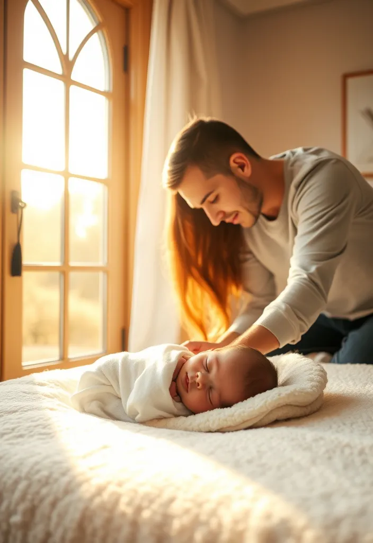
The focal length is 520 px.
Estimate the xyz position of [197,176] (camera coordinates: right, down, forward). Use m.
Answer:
(0.03, -0.28, 1.56)

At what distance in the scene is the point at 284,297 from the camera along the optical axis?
1.31 m

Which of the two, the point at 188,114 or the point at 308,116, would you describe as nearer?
the point at 188,114

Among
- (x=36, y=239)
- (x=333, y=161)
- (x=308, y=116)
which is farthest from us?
(x=308, y=116)

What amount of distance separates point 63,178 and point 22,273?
50 cm

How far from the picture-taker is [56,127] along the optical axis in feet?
7.77

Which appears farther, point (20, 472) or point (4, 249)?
point (4, 249)

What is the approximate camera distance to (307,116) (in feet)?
10.7

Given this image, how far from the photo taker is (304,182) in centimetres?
161

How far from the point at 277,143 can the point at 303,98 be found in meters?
0.32

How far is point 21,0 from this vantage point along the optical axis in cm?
213

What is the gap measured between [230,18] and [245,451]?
325 cm

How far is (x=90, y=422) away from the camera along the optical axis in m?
0.91

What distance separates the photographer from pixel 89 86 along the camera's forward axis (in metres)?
2.51

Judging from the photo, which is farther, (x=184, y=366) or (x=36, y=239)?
(x=36, y=239)

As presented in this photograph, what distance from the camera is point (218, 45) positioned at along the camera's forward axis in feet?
10.6

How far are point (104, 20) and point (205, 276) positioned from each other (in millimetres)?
1464

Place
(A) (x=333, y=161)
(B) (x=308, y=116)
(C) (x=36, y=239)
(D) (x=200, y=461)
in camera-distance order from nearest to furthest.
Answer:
1. (D) (x=200, y=461)
2. (A) (x=333, y=161)
3. (C) (x=36, y=239)
4. (B) (x=308, y=116)

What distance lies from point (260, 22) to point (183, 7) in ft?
3.09

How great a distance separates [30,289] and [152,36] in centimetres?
140

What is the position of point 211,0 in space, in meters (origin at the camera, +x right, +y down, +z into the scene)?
(0.14, -1.50, 2.89)

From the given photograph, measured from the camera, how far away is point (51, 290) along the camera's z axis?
239 cm

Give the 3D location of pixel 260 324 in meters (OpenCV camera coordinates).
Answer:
(0.17, 0.13, 1.23)
